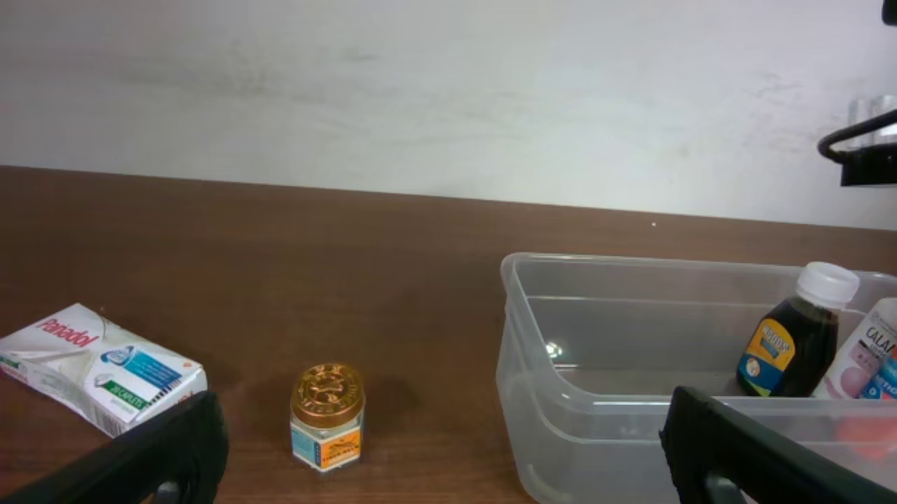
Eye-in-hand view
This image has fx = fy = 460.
In this photo, the way the container located at (627, 328) must go, left or right, to reach the box located at (73, 356) is left.
direction to move the container located at (627, 328) to reach the small gold-lidded jar, left or right: left
